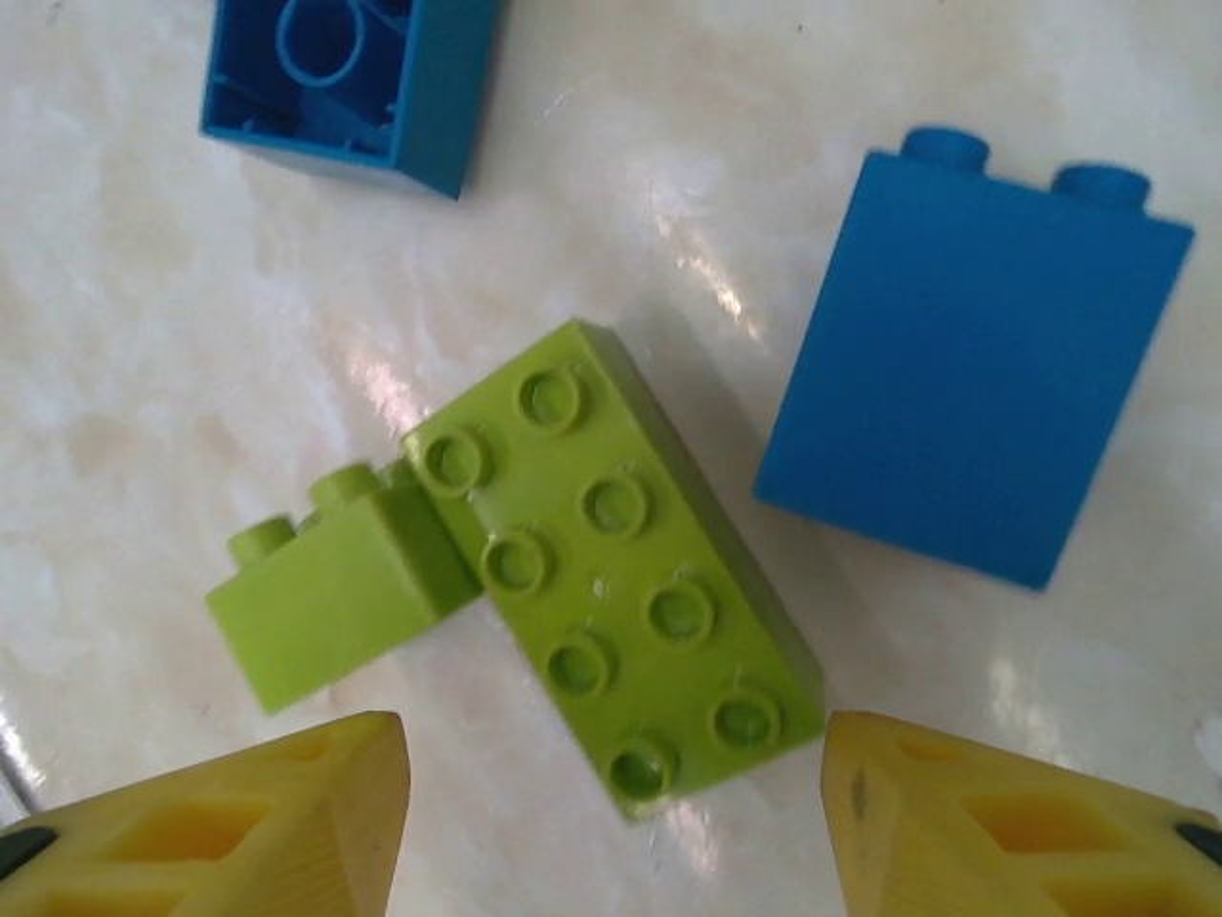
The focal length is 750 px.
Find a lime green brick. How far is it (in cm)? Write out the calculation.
Position in the image: (676, 667)
Opposite edges: (494, 373), (741, 771)
Apparent size = sqrt((741 - 494)^2 + (771 - 373)^2) = 468 px
Physical size ≈ 6.0 cm
Distance = focal length * physical size / apparent size = 750 * 6.0 / 468 = 9.6 cm
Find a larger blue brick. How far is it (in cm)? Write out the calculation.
Position in the image: (990, 306)
Opposite edges: (910, 546), (1032, 188)
Apparent size = sqrt((1032 - 910)^2 + (546 - 188)^2) = 378 px
Physical size ≈ 3.7 cm
Distance = focal length * physical size / apparent size = 750 * 3.7 / 378 = 7.3 cm
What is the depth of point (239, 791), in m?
0.070
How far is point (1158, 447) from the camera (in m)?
0.100
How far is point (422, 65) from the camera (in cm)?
9.7
